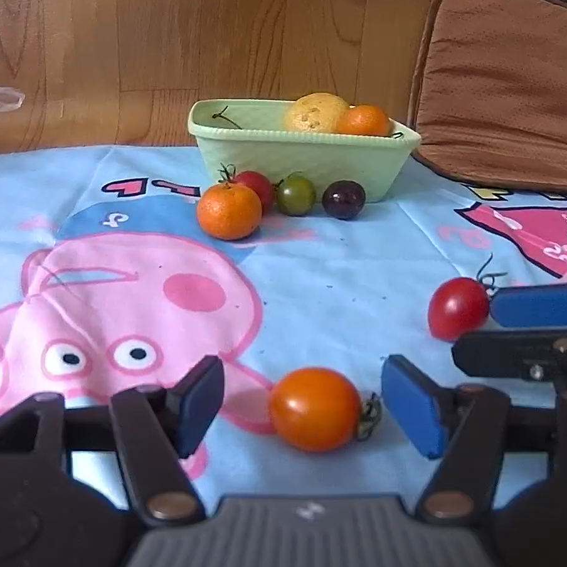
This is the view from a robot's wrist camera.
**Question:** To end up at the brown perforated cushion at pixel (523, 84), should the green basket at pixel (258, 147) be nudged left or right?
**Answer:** right

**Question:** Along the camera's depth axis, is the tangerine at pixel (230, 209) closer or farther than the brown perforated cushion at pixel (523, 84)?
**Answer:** closer

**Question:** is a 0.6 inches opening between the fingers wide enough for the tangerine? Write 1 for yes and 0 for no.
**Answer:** 0

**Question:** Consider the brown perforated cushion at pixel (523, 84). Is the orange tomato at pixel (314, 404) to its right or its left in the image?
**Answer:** left

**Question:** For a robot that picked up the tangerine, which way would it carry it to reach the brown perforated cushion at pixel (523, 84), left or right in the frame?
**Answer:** right

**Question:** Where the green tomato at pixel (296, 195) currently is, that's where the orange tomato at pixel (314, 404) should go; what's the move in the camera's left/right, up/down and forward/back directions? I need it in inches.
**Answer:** 0.4 inches left, 3.4 inches up and 6.7 inches forward

